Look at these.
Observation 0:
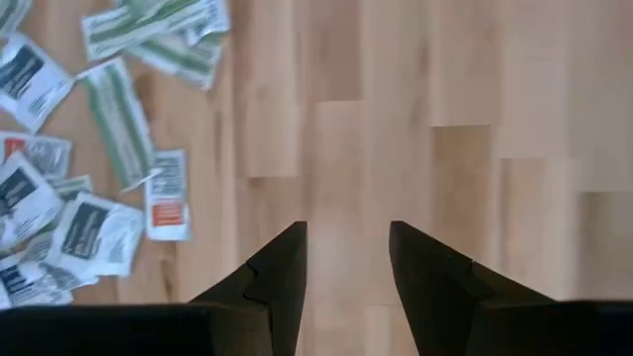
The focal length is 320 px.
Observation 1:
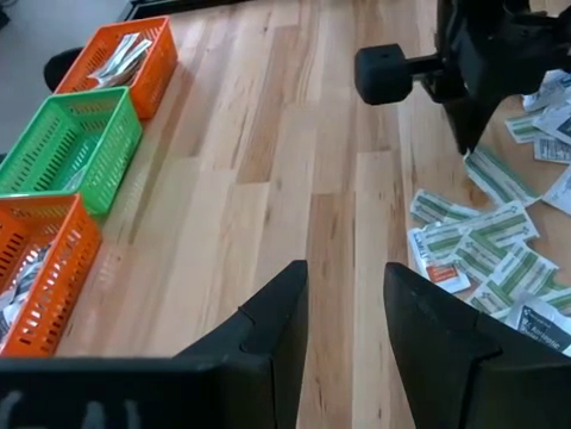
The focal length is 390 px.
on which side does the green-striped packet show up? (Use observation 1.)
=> Right
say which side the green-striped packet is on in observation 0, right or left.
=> Left
